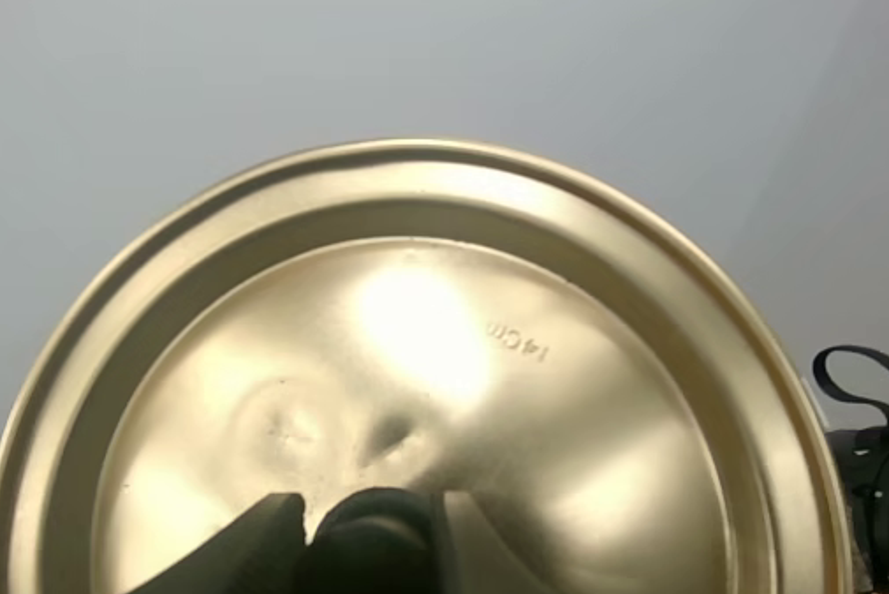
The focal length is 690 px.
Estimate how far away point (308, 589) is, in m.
0.113
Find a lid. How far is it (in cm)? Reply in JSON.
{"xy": [419, 316], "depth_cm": 14.6}
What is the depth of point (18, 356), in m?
0.414
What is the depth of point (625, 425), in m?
0.138
